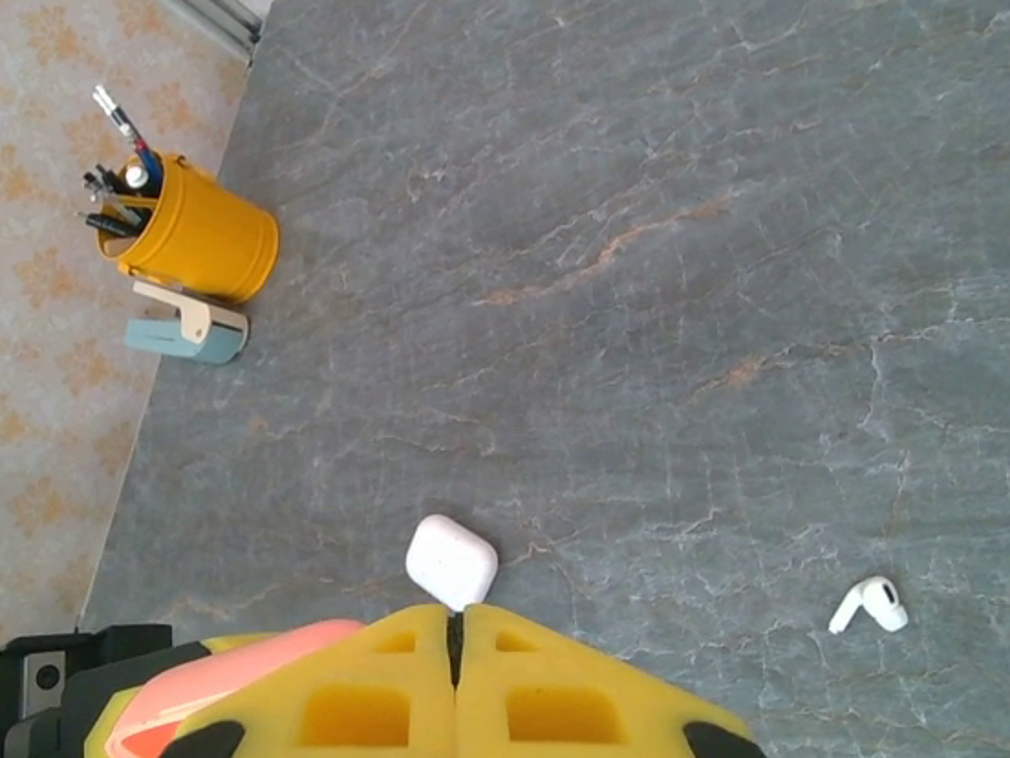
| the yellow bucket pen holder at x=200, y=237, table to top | 10.9cm |
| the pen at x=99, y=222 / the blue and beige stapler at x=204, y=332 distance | 12.2cm |
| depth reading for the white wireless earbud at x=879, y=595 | 30.3cm |
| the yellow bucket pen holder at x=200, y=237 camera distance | 57.1cm |
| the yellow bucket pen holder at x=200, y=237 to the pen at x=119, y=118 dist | 10.4cm |
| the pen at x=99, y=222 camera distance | 58.0cm |
